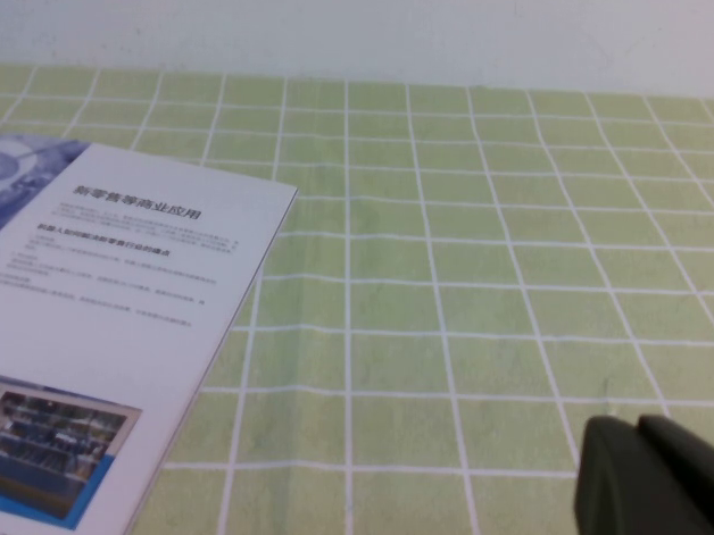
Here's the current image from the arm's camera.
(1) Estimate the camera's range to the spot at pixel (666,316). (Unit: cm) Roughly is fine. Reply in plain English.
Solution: Looking through the camera, the spot at pixel (666,316) is about 36 cm away.
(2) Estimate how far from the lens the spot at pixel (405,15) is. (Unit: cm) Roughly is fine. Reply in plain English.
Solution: The distance between the lens and the spot at pixel (405,15) is 54 cm.
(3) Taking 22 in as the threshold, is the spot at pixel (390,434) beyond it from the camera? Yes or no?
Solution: No.
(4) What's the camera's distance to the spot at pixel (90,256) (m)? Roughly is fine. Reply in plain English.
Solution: The spot at pixel (90,256) has a depth from the camera of 0.37 m.
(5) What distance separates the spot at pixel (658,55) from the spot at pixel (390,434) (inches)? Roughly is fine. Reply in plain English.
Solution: The estimated distance from the spot at pixel (390,434) to the spot at pixel (658,55) is 17 in.
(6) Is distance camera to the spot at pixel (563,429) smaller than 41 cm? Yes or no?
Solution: Yes.
